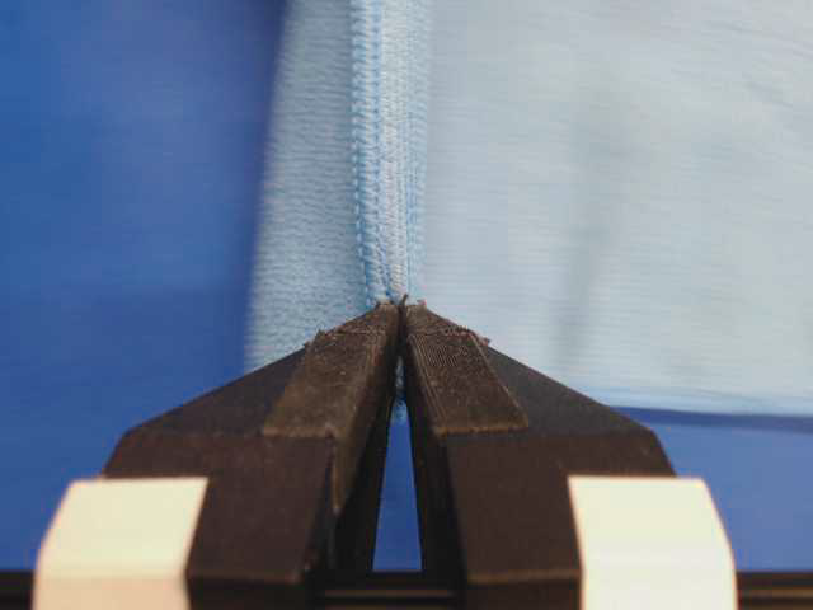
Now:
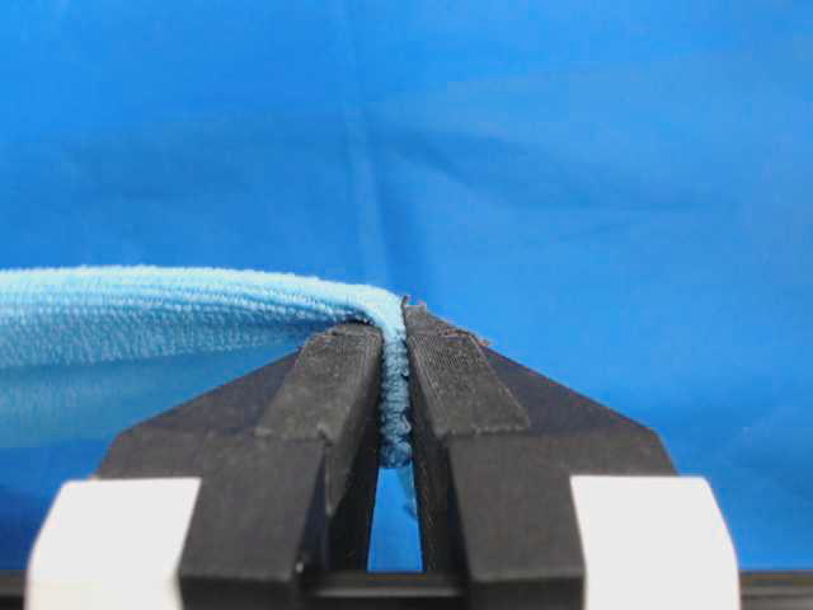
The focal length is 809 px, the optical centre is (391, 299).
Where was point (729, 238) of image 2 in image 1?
out of view
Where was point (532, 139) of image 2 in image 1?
out of view
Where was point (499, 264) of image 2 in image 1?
out of view
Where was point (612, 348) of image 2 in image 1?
out of view
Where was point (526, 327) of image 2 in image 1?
out of view
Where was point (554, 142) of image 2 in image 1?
out of view
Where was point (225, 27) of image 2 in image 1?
out of view
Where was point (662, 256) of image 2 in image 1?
out of view
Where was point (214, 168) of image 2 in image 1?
out of view
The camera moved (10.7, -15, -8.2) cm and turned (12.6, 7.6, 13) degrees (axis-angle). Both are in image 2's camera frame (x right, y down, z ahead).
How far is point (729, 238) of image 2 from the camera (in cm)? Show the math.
Match in image 1: out of view, so can't triangulate
Depth by eye ~ 35.8 cm
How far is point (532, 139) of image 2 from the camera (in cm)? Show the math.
Match in image 1: out of view, so can't triangulate
Depth by eye ~ 37.1 cm
